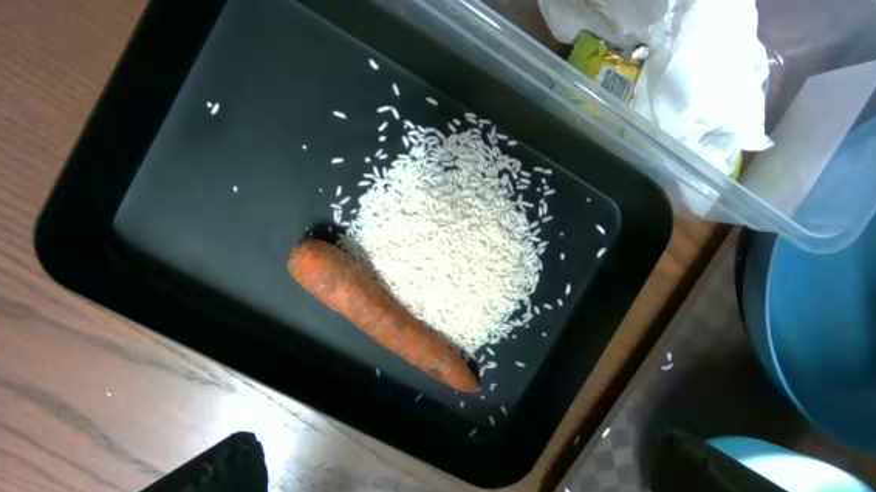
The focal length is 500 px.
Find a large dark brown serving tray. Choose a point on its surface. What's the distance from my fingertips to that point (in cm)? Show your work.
Where the fingertips would meet: pixel (449, 457), depth ≈ 9.5 cm
Large dark brown serving tray: pixel (194, 192), depth ≈ 26.8 cm
Ahead = object depth - fingertip depth = 26.8 - 9.5 = 17.3 cm
Right of the fingertips ≈ -13.8 cm
Down from the fingertips ≈ -8.0 cm
Total distance = sqrt(ahead^2 + right^2 + down^2) = sqrt(17.3^2 + (-13.8)^2 + (-8.0)^2) = 23.5 cm
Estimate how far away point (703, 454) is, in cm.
7.6
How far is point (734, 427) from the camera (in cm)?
32.8
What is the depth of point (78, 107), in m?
0.256
